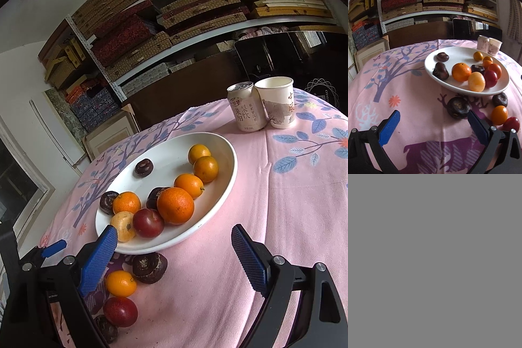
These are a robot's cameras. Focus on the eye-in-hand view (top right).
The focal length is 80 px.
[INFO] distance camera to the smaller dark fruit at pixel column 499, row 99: 5.1 inches
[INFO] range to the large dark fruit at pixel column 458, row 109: 4.9 inches
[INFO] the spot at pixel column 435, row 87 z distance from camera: 7.5 inches
